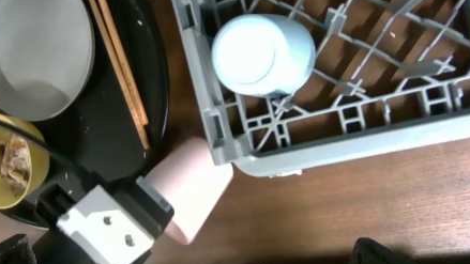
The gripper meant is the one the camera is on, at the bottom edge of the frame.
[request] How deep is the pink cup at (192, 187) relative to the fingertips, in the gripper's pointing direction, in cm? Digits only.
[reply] 18.5
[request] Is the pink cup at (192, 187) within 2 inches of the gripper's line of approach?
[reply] no
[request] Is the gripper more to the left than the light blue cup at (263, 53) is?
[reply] yes
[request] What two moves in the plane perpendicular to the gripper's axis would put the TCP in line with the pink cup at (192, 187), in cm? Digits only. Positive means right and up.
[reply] (0.4, -10.3)
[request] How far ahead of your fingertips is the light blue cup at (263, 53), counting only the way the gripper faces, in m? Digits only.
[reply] 0.170
